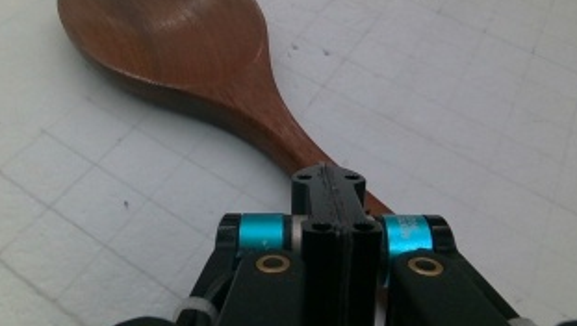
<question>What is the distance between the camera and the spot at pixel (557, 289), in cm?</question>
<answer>12.8 cm</answer>
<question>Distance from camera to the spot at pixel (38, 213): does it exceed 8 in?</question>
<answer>No</answer>
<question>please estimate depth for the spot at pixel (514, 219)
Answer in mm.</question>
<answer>141 mm</answer>
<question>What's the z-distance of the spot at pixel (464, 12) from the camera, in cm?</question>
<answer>20.4 cm</answer>
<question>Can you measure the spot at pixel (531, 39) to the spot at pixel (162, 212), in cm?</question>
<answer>19.0 cm</answer>
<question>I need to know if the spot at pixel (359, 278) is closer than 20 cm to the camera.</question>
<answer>Yes</answer>
